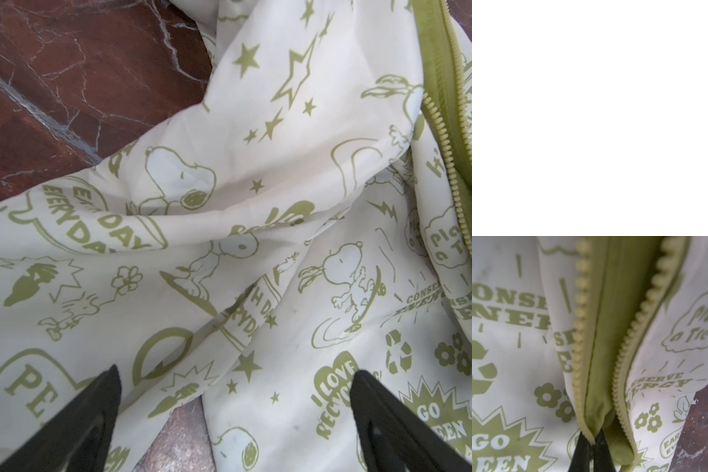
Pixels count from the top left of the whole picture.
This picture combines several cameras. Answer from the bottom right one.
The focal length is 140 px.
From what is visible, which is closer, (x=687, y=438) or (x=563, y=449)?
(x=563, y=449)

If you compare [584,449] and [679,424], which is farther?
[679,424]

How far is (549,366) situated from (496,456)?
2.54 inches

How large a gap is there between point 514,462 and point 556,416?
4.0cm

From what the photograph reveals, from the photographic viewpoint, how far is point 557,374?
0.284 ft

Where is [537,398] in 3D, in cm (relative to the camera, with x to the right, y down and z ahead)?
(-3.3, 2.6, 8.8)

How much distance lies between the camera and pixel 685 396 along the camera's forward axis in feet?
0.450

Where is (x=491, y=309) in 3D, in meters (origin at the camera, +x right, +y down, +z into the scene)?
(-0.043, -0.018, 0.061)

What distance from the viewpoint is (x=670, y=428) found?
0.143 m

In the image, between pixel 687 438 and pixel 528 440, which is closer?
pixel 528 440

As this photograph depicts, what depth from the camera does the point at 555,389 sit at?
0.295 ft

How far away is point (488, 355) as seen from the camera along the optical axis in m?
0.069

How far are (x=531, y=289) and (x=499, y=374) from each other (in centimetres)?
4.5

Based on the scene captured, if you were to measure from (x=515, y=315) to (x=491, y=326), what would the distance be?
0.040 feet

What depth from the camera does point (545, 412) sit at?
0.093m

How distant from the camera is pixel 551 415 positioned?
0.314 feet

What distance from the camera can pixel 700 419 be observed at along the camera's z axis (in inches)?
8.33

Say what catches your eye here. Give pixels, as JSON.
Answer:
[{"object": "zipper", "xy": [632, 327]}]
